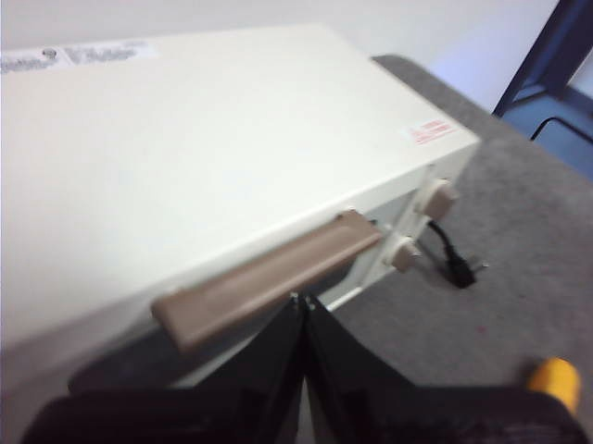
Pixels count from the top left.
Query: Is the handle at (268, 275) positioned less than 6 cm from the arm's fingertips?
(A) Yes (B) No
Result: (B) No
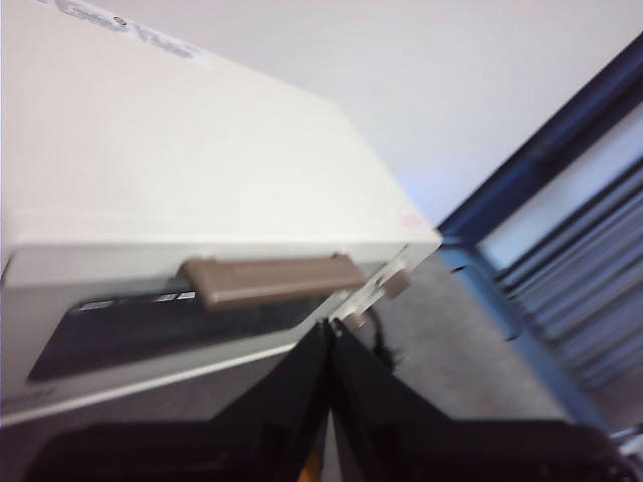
Query: Is the brown handle at (270, 281) positioned less than 8 cm from the arm's fingertips?
(A) Yes (B) No
Result: (B) No
